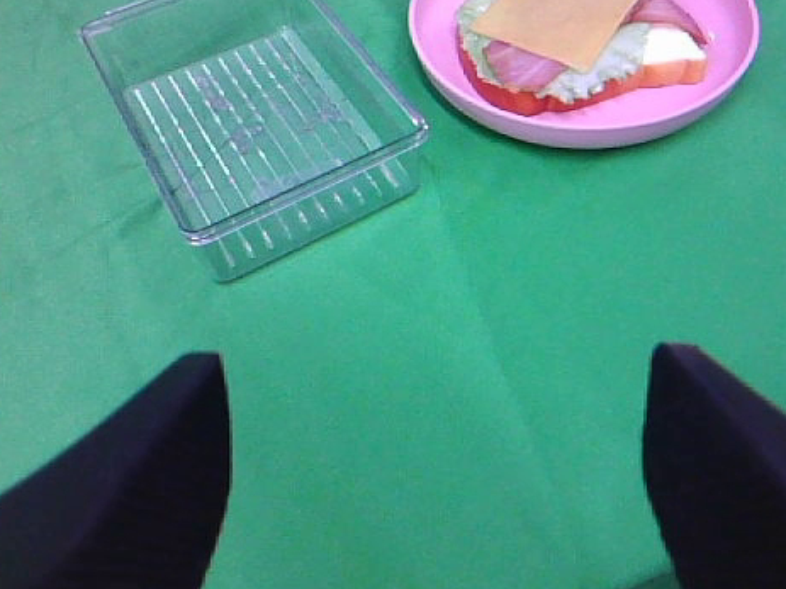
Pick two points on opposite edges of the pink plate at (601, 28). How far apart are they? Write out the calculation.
Actual size: about 20.7 cm
Edges: (409, 28), (757, 28)
Size in pixels = 757 - 409 = 348 px
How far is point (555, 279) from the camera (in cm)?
42.5
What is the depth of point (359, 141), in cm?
49.1
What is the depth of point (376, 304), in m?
0.419
